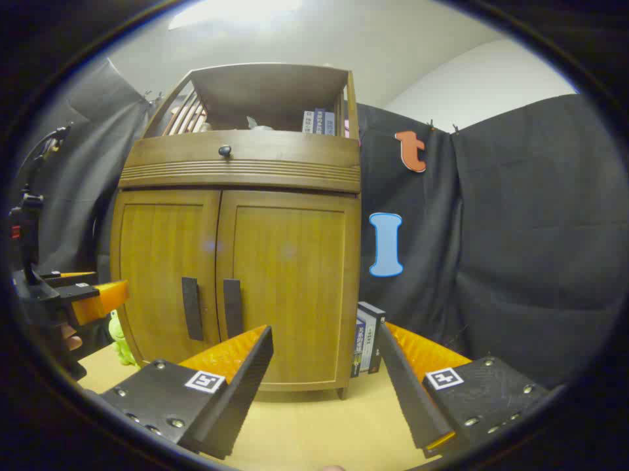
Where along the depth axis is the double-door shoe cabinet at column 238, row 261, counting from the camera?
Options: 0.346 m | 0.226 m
0.346 m
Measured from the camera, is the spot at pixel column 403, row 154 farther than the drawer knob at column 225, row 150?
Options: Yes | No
Yes
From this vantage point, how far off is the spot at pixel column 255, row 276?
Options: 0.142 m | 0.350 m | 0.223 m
0.350 m
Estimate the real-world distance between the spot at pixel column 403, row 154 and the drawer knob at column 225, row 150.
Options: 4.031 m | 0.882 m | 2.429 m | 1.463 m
0.882 m
